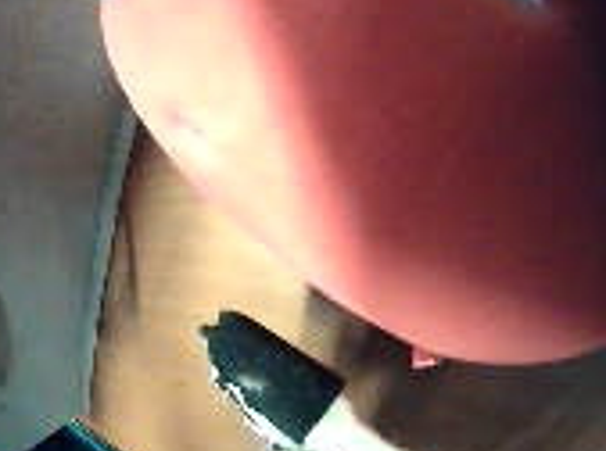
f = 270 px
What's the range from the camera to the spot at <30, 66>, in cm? 5.1 centimeters
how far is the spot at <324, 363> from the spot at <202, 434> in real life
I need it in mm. 104 millimeters
